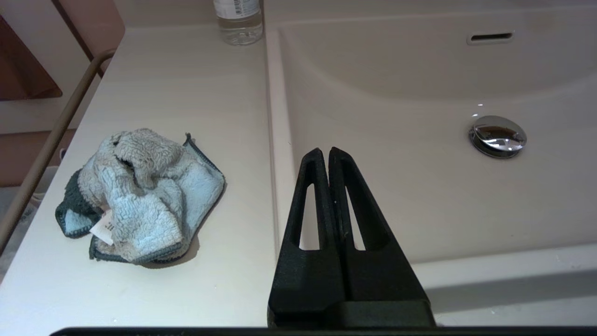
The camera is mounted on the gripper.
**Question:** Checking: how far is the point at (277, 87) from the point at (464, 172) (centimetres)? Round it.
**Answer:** 24 cm.

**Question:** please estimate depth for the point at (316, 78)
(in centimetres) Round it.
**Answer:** 43 cm.

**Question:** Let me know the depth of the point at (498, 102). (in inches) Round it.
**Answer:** 17 in.

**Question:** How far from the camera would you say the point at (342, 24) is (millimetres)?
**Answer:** 397 mm.

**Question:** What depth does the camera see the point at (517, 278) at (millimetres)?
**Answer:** 178 mm.

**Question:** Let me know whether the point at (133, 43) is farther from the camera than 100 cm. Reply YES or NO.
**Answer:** NO.

